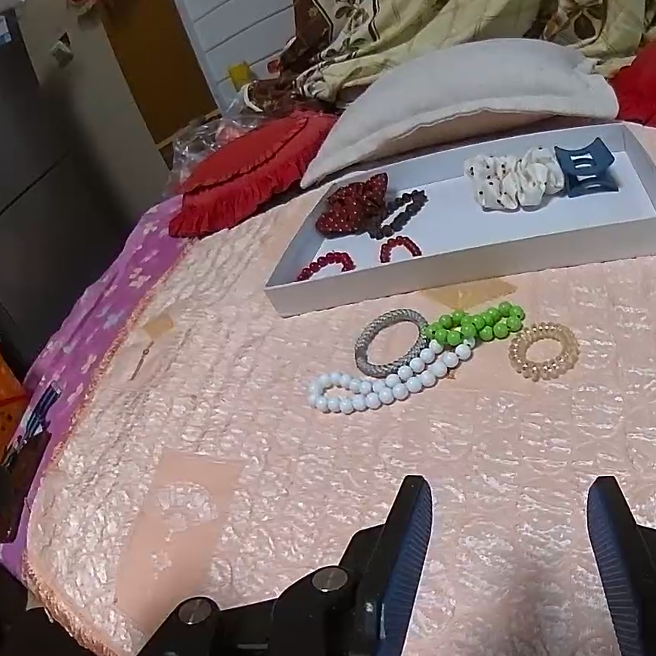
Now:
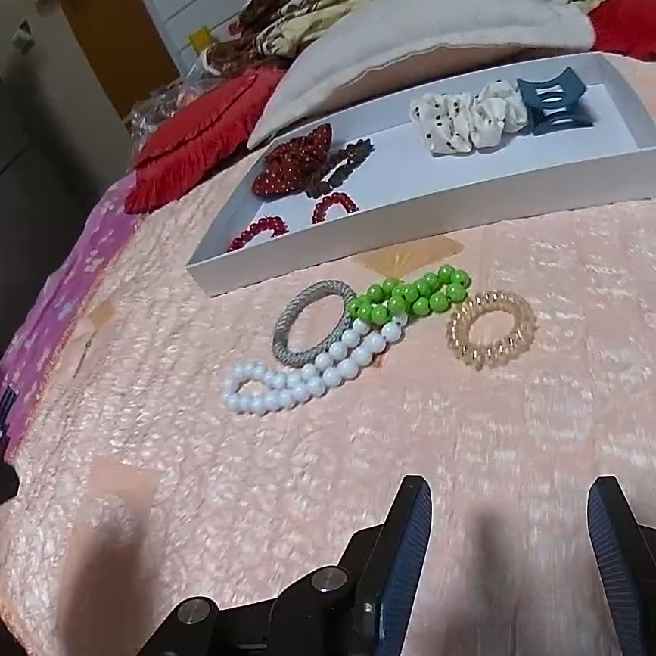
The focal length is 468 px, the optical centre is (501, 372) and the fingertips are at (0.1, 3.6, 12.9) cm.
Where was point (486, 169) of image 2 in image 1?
[532, 226]
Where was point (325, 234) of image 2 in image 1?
[394, 272]
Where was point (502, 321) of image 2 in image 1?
[552, 346]
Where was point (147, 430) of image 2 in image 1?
[226, 426]
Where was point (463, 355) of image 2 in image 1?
[523, 370]
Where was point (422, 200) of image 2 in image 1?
[480, 250]
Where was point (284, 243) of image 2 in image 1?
[356, 276]
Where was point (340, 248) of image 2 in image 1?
[408, 284]
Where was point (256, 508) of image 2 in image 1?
[347, 486]
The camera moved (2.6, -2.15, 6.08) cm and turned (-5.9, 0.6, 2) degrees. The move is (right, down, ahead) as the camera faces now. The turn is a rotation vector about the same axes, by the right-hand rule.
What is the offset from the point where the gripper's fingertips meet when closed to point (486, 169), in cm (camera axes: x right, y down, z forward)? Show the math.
Match in image 1: (532, 226)
Lens distortion: large, but it has little effect on this depth
Corrected for the turn = (532, 226) rotated by (5.9, -0.6, -2) degrees = (522, 170)
Parallax in x = 522 − 486 = 36 px
Pixels from centre = 522 − 501 = 21 px
Depth = (focal length × move right − pixels from centre × move ahead) ÷ parallax = (468 × 2.6 − 21 × 6.08) ÷ 36 = (1216.8 − 127.68) ÷ 36 = 1089.12 ÷ 36 = 30.3 cm
Right of the camera ≈ -1.0 cm
Down from the camera ≈ -14.1 cm
Offset = (right, down, depth) − fingertips = (-1.0, -14.1, 30.3) − (0.1, 3.6, 12.9) = (-1.1, -17.7, 17.4) cm
Is that point where the fingertips would close? no
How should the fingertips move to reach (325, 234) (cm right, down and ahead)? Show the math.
Match in image 1: (394, 272)
Lens distortion: too large to triangulate
Depth by eye ≈ 26.2 cm
Right of the camera ≈ -10.7 cm
Down from the camera ≈ -8.4 cm
Offset = (right, down, depth) − fingertips = (-10.7, -8.4, 26.2) − (0.1, 3.6, 12.9) = (-10.8, -12.0, 13.3) cm
Is that point where the fingertips would close? no
